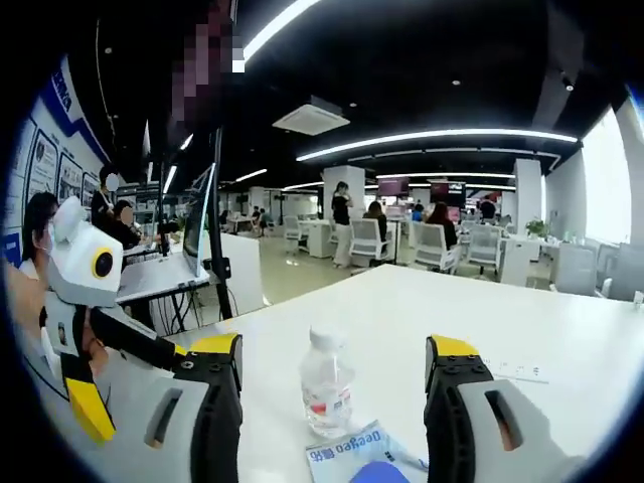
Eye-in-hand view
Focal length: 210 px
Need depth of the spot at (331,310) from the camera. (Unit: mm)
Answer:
The depth is 583 mm.
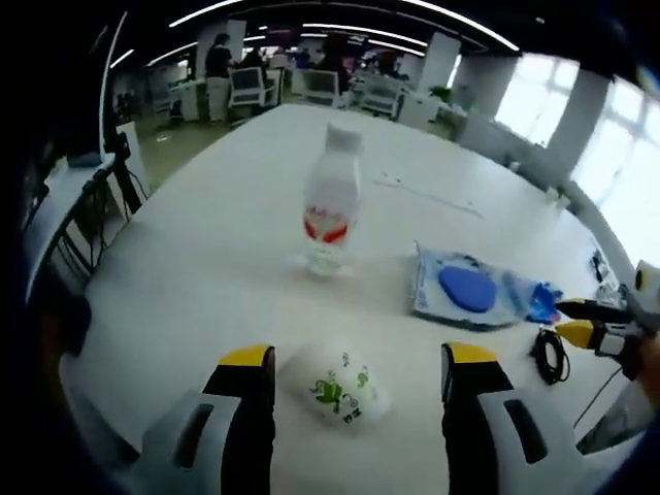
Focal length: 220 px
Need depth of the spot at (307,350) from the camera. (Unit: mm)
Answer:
The depth is 150 mm.
